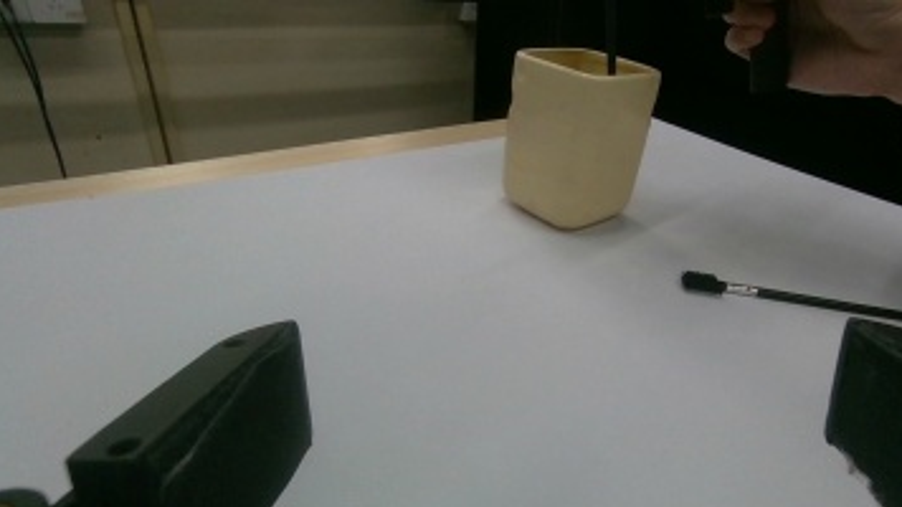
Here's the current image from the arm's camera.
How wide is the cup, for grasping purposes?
~3.9 in
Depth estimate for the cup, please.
~13.9 in
